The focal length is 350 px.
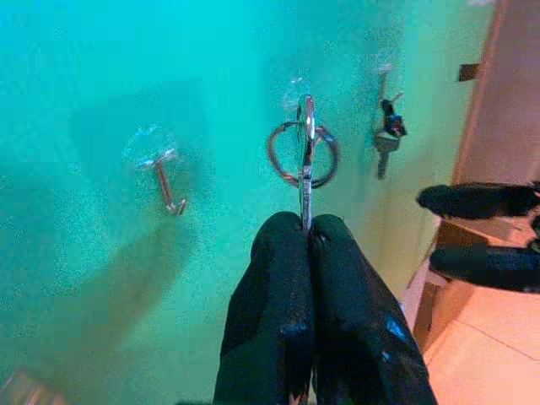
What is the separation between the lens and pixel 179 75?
4.96 inches

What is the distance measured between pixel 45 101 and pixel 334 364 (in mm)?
103

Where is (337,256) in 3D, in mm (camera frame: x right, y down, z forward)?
(14, 12, 73)

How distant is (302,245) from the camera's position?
8.0 centimetres

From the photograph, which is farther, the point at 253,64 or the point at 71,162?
the point at 253,64

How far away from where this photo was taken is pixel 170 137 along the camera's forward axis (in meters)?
0.130

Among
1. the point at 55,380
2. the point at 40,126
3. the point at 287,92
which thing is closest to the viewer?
the point at 40,126

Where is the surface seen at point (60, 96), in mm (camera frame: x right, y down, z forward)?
(-63, -31, 100)

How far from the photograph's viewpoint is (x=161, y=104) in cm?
12.4

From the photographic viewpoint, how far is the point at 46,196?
0.105 metres

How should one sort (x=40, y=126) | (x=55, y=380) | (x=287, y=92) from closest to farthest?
(x=40, y=126) < (x=55, y=380) < (x=287, y=92)

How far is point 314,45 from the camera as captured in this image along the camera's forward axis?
0.178 m

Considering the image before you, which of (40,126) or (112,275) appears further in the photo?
(112,275)

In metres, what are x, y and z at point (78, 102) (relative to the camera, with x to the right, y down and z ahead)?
(-0.059, -0.030, 0.104)

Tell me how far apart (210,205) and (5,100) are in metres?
0.083

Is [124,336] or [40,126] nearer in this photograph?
[40,126]

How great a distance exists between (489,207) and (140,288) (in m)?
0.230

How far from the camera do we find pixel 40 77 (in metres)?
0.096

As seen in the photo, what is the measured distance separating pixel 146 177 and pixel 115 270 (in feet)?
0.122

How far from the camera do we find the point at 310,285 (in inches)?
2.78

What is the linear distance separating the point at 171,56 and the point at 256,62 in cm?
4.3

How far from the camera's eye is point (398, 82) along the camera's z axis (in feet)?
0.852
